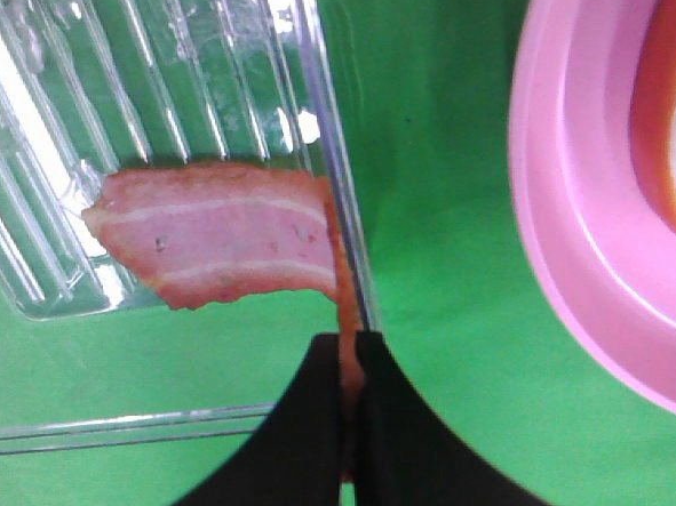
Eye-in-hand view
> Distance of the spot at (173, 208) from the lens? Tell me briefly.
About 167 millimeters from the camera.
> How far from the camera would you say the spot at (558, 26) is? Tell me briefly.
117 millimeters, roughly.
> i need the depth for the spot at (538, 32)
Tell me briefly.
Estimated at 107 millimeters.
> Say whether the spot at (98, 219) sits closer to the lens than the spot at (328, 471) does. Write 1 for yes and 0 for no.
0
> how far apart the spot at (328, 471) and the spot at (558, 26)
Answer in a sentence.
It's about 99 millimeters.
> Which has the larger distance to the camera, the spot at (95, 315) or the spot at (663, 72)? Answer in a sentence.
It's the spot at (95, 315).
> How far apart are the spot at (95, 315) and the spot at (663, 72) in real space, point to point? Tell me briefly.
182 millimeters or so.
> What's the as-the-crow-flies distance from the spot at (538, 32) to the spot at (173, 208)? Tell me briefly.
Straight line: 110 millimeters.
